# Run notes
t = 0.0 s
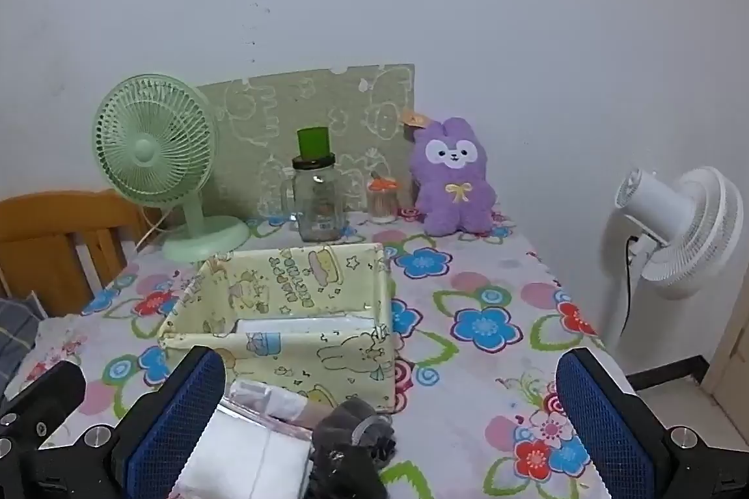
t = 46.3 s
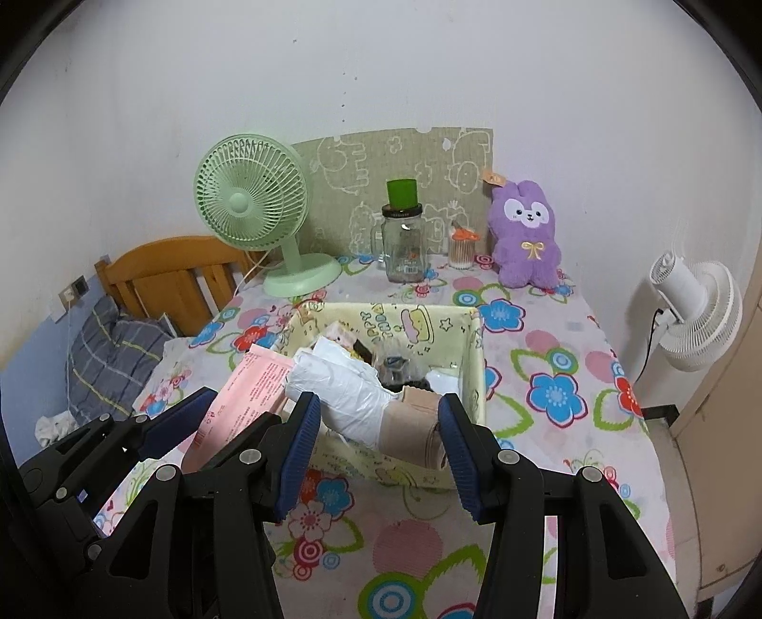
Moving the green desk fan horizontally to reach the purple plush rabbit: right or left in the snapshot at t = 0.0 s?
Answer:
right
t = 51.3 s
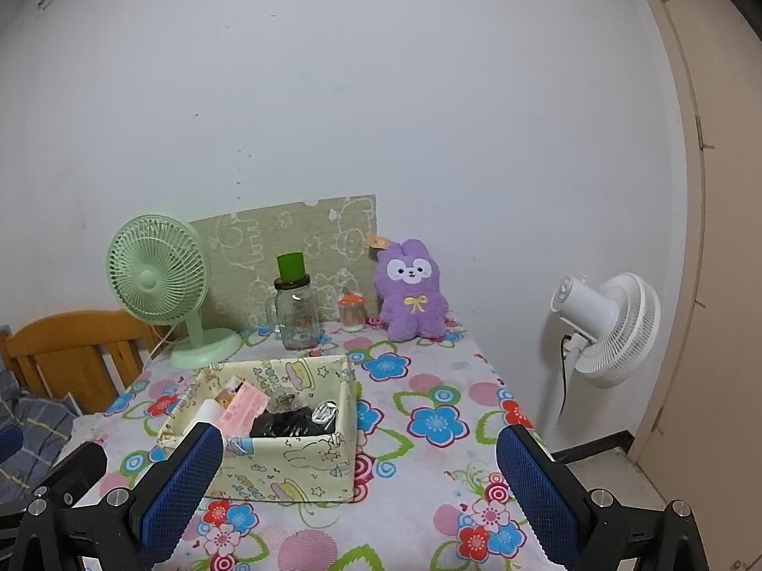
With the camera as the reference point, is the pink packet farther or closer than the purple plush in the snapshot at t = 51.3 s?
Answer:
closer
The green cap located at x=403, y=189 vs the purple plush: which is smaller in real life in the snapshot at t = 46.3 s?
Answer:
the green cap
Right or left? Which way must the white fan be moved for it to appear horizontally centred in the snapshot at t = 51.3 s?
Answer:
left
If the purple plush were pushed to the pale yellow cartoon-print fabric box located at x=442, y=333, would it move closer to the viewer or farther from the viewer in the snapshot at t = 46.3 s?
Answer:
closer
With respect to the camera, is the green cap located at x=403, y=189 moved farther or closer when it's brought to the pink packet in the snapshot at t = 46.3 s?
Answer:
closer
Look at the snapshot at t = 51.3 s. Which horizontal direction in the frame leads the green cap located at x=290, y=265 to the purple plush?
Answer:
right
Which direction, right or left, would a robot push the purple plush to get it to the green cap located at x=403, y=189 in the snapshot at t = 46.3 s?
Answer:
left
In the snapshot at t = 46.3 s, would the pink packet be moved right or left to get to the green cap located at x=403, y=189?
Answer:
right
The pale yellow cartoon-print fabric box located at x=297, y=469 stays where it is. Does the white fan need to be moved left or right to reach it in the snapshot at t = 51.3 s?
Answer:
left
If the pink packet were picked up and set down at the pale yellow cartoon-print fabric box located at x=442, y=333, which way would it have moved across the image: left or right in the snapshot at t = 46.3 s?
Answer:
right
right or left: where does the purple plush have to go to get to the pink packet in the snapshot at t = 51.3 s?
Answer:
left
